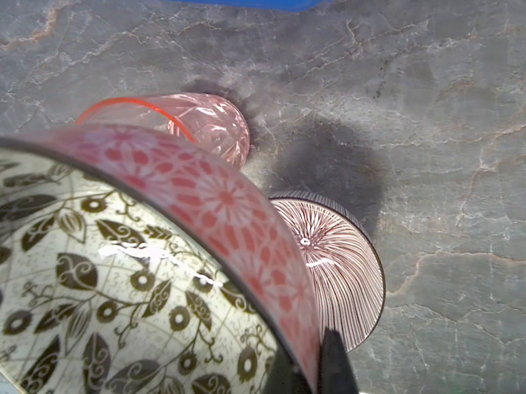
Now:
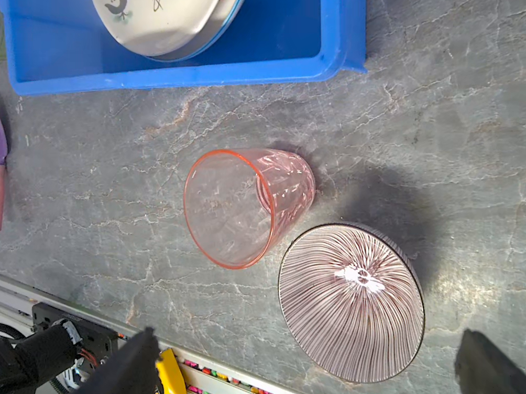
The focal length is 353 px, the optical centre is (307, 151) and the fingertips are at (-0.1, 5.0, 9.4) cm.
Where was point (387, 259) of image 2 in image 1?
[337, 228]
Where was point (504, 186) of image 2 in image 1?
[466, 151]
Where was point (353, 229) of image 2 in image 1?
[303, 201]
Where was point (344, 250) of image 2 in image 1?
[287, 218]
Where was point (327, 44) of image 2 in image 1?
out of view
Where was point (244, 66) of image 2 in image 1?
out of view
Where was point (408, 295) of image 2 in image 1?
[356, 263]
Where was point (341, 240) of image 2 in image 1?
[285, 209]
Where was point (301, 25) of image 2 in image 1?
out of view
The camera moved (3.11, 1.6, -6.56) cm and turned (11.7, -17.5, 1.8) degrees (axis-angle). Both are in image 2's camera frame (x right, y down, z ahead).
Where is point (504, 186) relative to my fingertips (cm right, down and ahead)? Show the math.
Same point in image 1: (466, 151)
Lens distortion: small
With the camera's turn undone = (466, 151) rotated by (-11.7, 17.5, -1.8) degrees = (630, 225)
Shift in x = 630 − 504 = 126 px
Pixels from centre = 630 − 307 = 323 px
Depth = (focal length × move right − pixels from centre × move ahead) ÷ shift = (353 × 3.11 − 323 × (-6.56)) ÷ 126 = (1097.83 − (-2118.88)) ÷ 126 = 3216.71 ÷ 126 = 25.5 cm
Right of the camera = (x − centre x) × depth ÷ focal length = (504 − 307) × 25.5 ÷ 353 = 14.2 cm
Down from the camera = (y − centre y) × depth ÷ focal length = (186 − 151) × 25.5 ÷ 353 = 2.5 cm
Offset = (right, down, depth) − fingertips = (14.2, 2.5, 25.5) − (-0.1, 5.0, 9.4) = (14.3, -2.5, 16.1) cm
Would the fingertips close on that exact spot? no
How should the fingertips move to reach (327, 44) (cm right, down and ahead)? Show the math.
Same point in image 1: out of view, so can't triangulate
Depth by eye ≈ 20.1 cm
Right of the camera ≈ 1.2 cm
Down from the camera ≈ -5.7 cm
Offset = (right, down, depth) − fingertips = (1.2, -5.7, 20.1) − (-0.1, 5.0, 9.4) = (1.3, -10.7, 10.7) cm
Would the fingertips close on that exact spot? no
